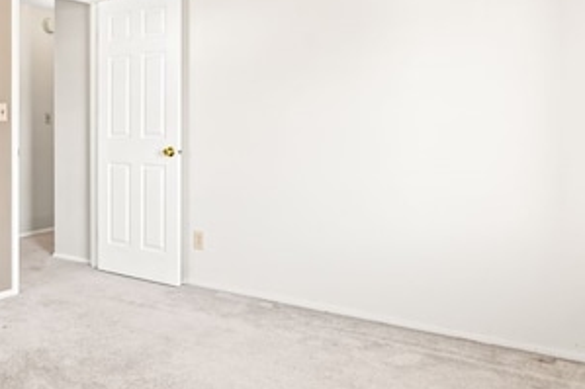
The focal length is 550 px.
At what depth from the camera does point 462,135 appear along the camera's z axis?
315cm

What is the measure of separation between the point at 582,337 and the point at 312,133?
168 cm

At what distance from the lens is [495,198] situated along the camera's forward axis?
312 centimetres

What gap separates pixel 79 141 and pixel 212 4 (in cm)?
165

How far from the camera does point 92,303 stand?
11.2 ft

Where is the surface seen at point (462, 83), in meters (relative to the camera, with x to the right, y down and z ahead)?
(0.88, -0.61, 3.12)

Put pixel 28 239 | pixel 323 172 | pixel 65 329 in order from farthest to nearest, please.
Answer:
pixel 28 239 → pixel 323 172 → pixel 65 329

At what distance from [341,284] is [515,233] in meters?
1.00

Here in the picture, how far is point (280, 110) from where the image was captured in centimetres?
359

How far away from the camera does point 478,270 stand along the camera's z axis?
320 cm

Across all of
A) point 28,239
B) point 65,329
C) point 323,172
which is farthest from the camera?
point 28,239

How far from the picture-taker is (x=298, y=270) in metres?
3.64

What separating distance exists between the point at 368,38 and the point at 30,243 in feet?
12.1

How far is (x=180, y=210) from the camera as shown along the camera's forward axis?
3885mm

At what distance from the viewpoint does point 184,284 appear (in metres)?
3.94

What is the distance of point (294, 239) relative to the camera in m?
3.64

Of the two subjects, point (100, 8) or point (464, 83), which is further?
point (100, 8)

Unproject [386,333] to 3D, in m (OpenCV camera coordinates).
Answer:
(0.48, 0.74, 3.27)

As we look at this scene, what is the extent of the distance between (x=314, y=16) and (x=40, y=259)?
2.98 m

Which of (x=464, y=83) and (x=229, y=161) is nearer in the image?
(x=464, y=83)

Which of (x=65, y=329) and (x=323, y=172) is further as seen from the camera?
(x=323, y=172)

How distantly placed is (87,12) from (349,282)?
2912mm

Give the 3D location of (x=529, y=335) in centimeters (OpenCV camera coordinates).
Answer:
(114, 68, 314)
